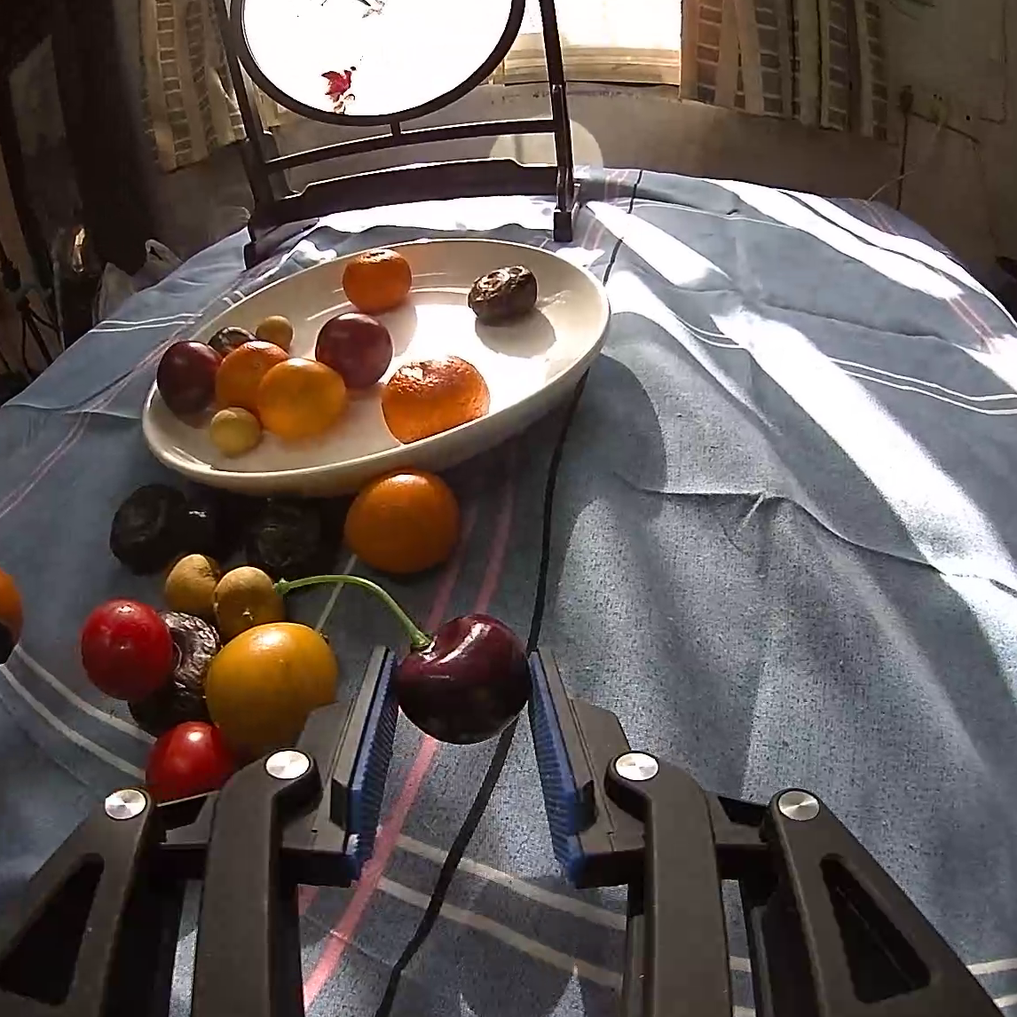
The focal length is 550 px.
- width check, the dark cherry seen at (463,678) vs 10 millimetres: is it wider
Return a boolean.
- True
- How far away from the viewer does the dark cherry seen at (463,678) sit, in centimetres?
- About 10.8 centimetres
